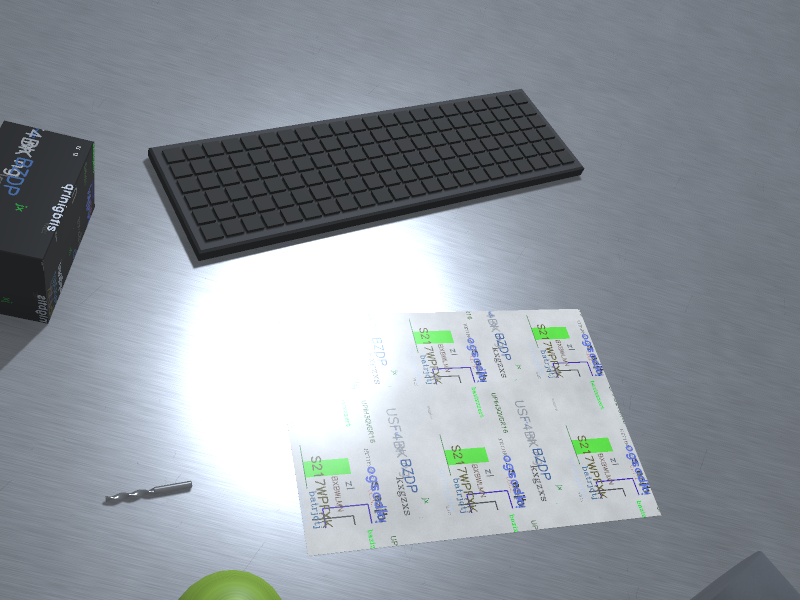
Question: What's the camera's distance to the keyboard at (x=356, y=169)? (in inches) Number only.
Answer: 34.2

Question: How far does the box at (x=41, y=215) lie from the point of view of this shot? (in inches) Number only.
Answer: 25.9

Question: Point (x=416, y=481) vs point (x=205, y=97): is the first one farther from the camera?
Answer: No.

